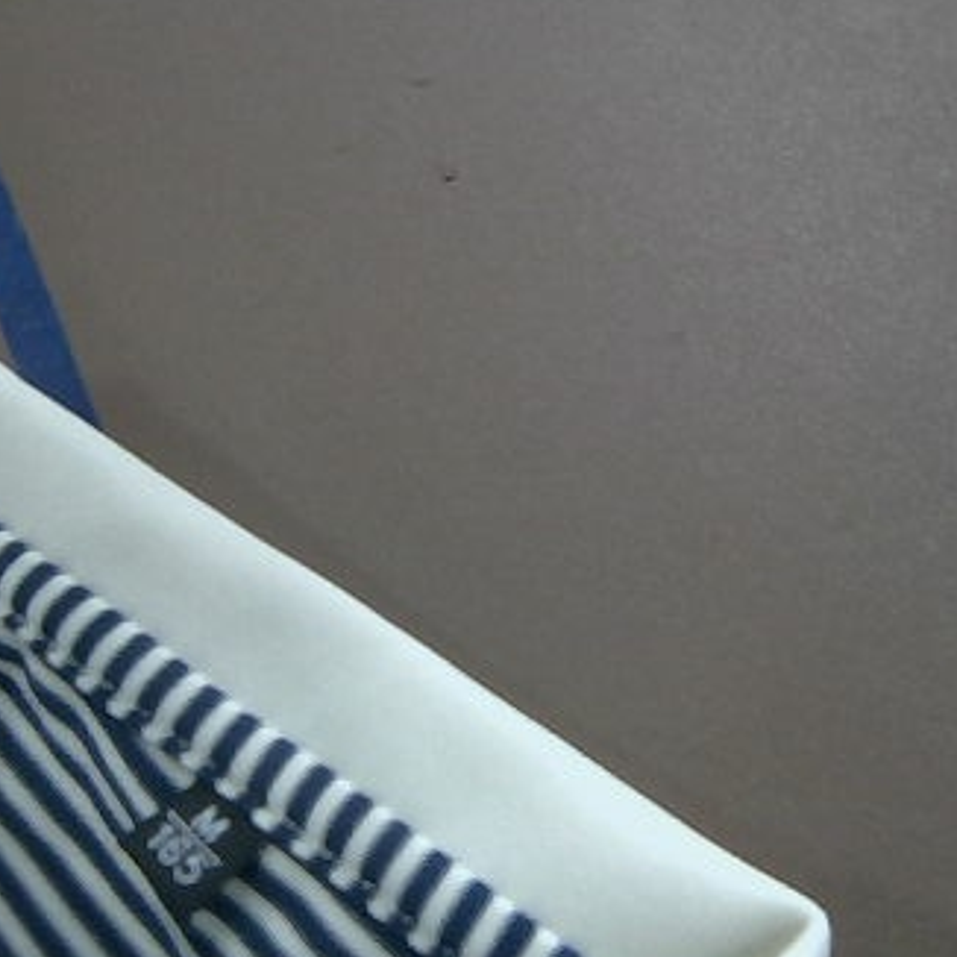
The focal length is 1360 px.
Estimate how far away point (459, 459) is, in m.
0.20
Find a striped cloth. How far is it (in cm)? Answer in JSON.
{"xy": [162, 908], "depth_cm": 17.9}
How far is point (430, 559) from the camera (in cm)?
19.9
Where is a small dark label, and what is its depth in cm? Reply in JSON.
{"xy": [195, 843], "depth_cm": 17.9}
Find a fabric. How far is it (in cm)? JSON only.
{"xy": [77, 805], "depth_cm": 18.6}
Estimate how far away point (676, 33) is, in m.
0.23
